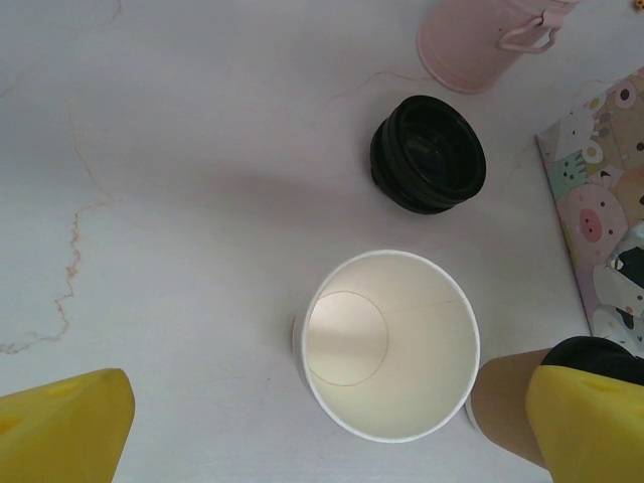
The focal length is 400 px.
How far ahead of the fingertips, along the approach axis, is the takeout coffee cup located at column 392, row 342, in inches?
Approx. 5.5 inches.
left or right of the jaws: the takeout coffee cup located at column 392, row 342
Right.
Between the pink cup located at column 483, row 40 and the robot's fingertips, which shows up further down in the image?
The robot's fingertips.
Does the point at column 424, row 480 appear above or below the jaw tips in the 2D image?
Below.
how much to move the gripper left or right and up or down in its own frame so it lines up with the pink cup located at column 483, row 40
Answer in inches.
5.0 inches to the right / 3.2 inches up.
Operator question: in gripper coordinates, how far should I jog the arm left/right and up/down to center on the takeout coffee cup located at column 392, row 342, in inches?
1.8 inches to the right / 4.1 inches down.
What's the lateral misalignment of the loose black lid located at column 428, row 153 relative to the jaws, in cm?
8.1 centimeters to the right.
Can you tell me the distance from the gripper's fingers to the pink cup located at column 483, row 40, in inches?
Approx. 12.7 inches.
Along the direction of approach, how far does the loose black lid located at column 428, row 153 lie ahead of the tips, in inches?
Approx. 9.8 inches.
